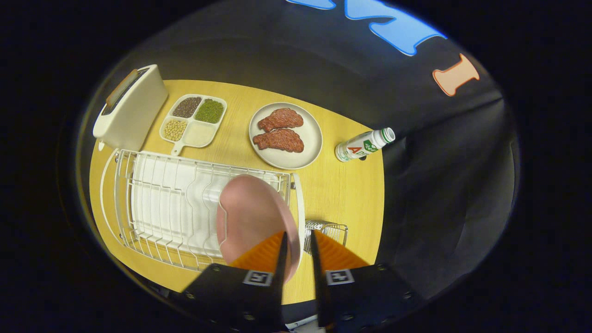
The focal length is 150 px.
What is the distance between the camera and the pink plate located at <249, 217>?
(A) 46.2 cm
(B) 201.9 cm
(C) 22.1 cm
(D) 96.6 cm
C
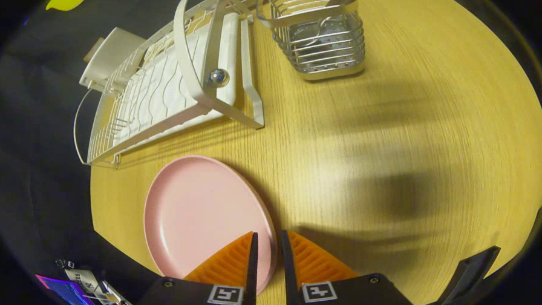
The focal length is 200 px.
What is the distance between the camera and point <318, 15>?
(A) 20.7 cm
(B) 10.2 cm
B
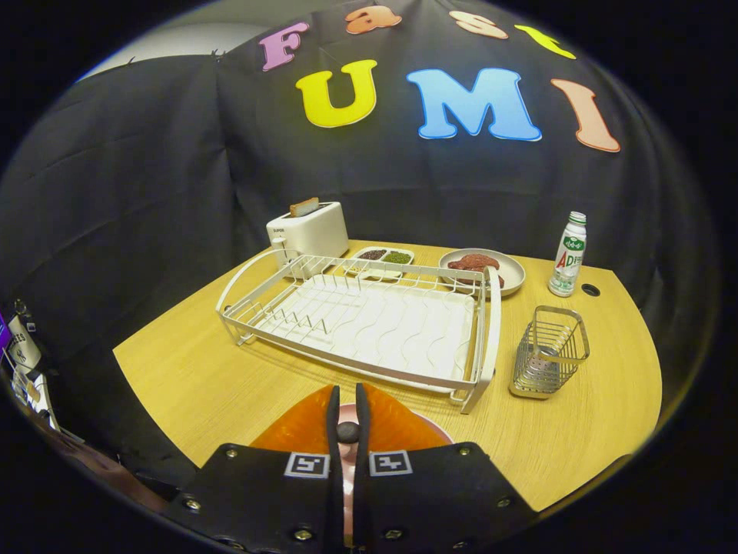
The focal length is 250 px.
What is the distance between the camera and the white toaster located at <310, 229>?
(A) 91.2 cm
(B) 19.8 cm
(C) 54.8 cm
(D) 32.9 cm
C
